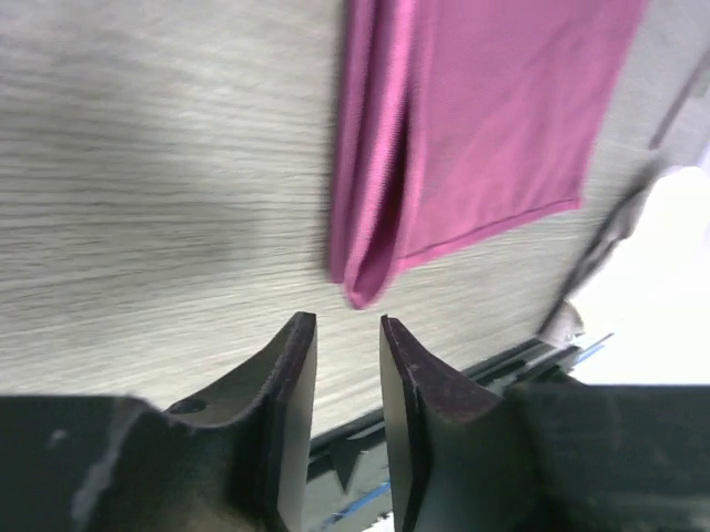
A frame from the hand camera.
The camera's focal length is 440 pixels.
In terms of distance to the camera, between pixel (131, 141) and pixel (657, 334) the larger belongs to pixel (657, 334).
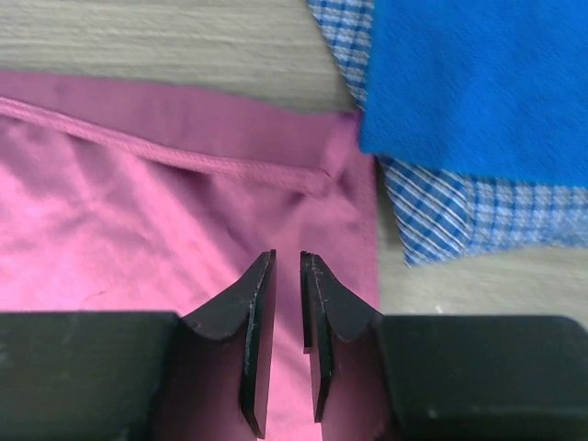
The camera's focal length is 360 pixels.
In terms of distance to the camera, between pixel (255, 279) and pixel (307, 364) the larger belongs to pixel (307, 364).
